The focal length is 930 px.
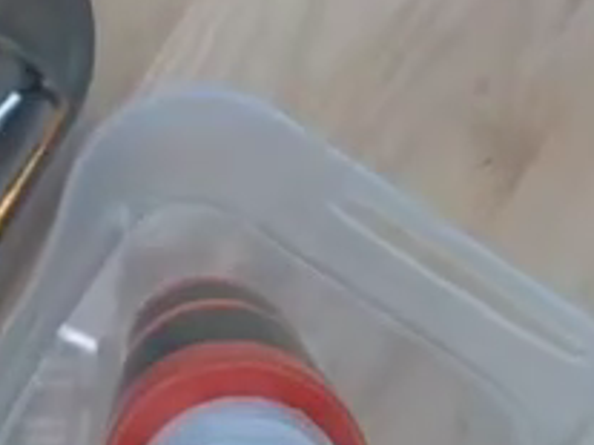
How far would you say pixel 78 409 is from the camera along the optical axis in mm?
226

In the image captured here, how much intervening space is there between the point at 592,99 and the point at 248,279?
3.79 inches

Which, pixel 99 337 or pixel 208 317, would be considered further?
pixel 99 337

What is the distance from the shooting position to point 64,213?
22.7cm

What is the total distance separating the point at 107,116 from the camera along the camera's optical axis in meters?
0.231

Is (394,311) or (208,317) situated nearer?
(208,317)

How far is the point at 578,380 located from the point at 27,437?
5.52 inches

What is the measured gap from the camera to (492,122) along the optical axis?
245 millimetres

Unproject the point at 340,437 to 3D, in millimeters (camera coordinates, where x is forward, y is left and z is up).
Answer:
(105, -5, -24)

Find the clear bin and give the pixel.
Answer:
[483, 432]

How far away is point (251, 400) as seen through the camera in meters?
0.105

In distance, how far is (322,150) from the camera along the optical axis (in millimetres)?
239

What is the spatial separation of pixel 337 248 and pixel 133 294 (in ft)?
0.171

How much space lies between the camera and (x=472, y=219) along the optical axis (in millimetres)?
243

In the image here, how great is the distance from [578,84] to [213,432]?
18.1 centimetres

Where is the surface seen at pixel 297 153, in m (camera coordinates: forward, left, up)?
(0.237, 0.001, 0.017)

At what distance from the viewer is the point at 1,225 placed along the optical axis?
0.732ft
